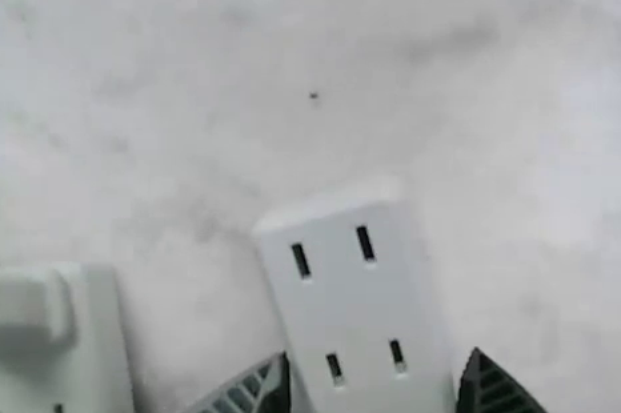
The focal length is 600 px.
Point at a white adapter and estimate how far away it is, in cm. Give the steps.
Pixel: (341, 253)
Edges: (289, 348), (435, 305)
Size in pixels = √((435 − 289)² + (348 − 305)²) = 152 px
True size ≈ 3.1 cm
Distance = focal length × true size / size in pixels = 600 × 3.1 / 152 = 12.2 cm
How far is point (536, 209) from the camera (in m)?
0.124
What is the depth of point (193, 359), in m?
0.140
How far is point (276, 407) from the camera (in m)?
0.118
